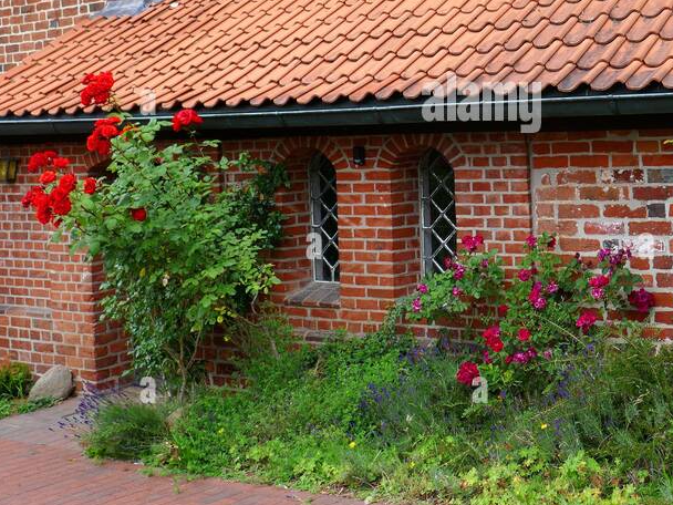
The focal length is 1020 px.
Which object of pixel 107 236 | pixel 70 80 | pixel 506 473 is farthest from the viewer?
pixel 70 80

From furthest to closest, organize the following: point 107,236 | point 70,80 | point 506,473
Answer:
1. point 70,80
2. point 107,236
3. point 506,473

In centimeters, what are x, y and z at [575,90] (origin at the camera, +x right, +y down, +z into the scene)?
(139, -94, 581)

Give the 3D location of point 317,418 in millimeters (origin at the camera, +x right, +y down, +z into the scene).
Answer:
(-110, 1063, 6836)

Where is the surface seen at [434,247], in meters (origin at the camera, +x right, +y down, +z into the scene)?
(0.74, -0.04, 7.67)

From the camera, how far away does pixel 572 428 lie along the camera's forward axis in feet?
18.4

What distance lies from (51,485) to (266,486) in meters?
1.53

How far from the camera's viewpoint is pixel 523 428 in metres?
5.85

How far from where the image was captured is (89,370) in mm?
9205

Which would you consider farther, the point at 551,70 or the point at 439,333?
the point at 439,333

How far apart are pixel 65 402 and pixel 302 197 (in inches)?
110

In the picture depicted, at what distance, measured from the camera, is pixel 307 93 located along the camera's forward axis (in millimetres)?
7086

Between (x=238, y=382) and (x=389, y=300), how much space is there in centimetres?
154

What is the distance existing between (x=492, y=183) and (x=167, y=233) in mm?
2220

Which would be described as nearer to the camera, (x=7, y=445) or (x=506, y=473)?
(x=506, y=473)

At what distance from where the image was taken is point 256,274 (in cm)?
735

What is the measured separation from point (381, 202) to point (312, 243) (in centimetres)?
94

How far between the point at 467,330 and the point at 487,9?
226cm

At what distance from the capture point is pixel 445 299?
22.3ft

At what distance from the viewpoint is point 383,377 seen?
681 cm

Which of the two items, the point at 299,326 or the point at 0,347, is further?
the point at 0,347

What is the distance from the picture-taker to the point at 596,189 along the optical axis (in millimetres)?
6320

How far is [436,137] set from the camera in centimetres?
710
